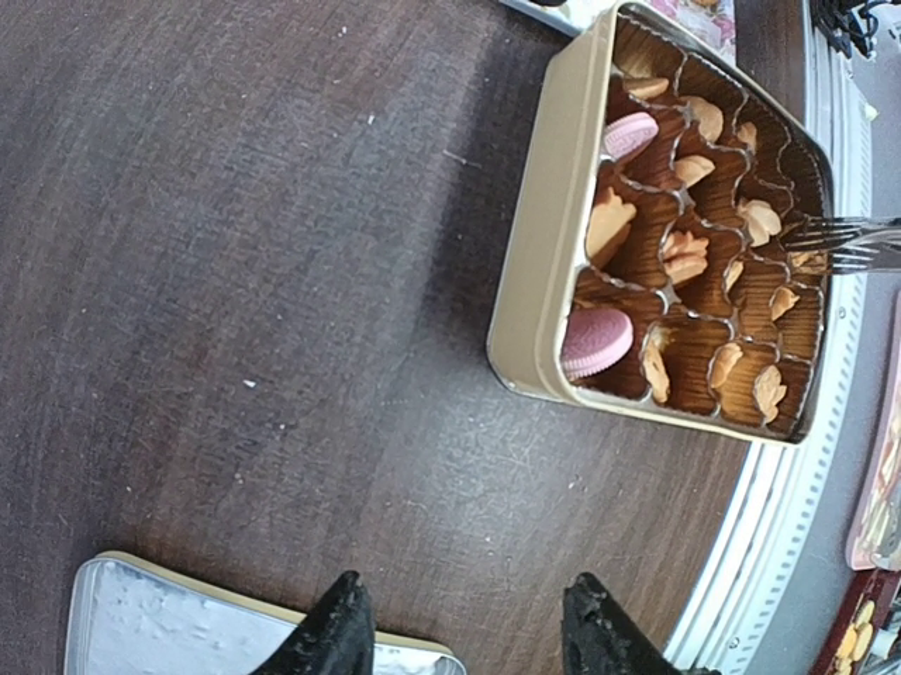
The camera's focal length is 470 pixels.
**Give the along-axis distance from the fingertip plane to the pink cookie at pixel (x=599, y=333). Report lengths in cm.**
Still 10.3 cm.

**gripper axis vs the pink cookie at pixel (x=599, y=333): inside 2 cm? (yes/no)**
No.

